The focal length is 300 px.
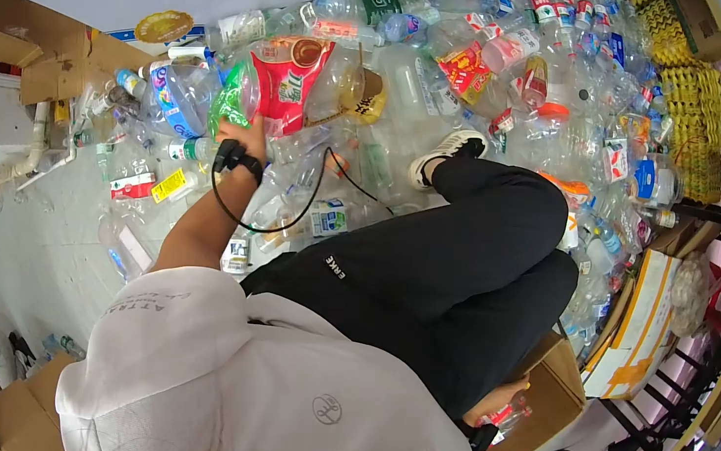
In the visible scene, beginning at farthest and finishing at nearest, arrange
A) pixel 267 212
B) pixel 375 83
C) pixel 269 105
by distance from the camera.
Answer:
pixel 267 212
pixel 375 83
pixel 269 105

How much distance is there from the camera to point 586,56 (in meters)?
0.665

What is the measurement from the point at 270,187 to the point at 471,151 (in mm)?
524

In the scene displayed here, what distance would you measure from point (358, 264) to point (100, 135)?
3.327ft

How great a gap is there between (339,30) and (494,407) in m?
0.888

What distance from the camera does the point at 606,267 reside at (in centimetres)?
82.4

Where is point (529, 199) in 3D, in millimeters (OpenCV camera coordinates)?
(238, -30, 375)

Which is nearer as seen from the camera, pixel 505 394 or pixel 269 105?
pixel 505 394

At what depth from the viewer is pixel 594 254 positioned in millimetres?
857

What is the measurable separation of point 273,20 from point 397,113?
0.395 m

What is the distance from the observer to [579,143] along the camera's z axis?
0.642 meters

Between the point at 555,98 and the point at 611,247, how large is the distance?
1.839ft

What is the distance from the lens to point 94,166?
0.767m

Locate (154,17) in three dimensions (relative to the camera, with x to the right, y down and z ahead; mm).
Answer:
(-490, -497, 471)

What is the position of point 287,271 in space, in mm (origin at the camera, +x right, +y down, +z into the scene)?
(-97, 62, 397)

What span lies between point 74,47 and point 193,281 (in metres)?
1.305

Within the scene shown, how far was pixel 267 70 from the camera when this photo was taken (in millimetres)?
551

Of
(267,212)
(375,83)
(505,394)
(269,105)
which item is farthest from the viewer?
(267,212)

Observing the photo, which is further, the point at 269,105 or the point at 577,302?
the point at 577,302

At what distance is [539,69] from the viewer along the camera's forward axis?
613 millimetres

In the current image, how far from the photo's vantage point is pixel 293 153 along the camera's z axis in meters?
0.745

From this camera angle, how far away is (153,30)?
0.521 meters
